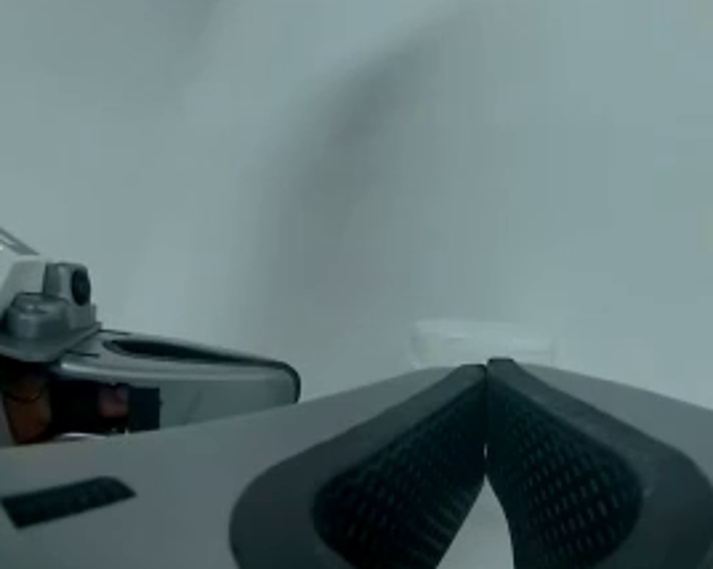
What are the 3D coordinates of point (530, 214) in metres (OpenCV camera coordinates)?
(0.087, -0.033, 0.190)

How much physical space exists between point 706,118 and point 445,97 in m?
0.17

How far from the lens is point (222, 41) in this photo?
2.500 feet

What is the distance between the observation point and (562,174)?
174mm

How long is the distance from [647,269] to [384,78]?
0.821 feet

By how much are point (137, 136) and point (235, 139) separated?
1.875ft

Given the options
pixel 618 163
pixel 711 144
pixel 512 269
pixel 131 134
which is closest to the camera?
pixel 711 144

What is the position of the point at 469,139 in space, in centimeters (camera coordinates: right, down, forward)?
(6.6, -8.6, 22.4)

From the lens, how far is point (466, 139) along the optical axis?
0.742ft

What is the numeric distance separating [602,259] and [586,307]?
2.3cm

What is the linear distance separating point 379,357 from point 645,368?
0.17 meters

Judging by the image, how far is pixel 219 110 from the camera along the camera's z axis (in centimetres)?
65.4

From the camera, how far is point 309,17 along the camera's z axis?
1.430 ft

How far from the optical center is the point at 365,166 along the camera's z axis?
12.07 inches

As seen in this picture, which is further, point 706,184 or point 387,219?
point 387,219

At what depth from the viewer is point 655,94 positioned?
133 millimetres

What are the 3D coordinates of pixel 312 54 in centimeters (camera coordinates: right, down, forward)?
(-6.1, -24.9, 41.0)

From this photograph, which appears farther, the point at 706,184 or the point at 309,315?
the point at 309,315

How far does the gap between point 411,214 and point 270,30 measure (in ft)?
1.51

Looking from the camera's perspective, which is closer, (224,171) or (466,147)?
(466,147)

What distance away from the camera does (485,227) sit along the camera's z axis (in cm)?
21.3

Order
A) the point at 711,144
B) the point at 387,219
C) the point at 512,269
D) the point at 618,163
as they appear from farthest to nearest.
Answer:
1. the point at 387,219
2. the point at 512,269
3. the point at 618,163
4. the point at 711,144

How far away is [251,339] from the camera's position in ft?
1.43
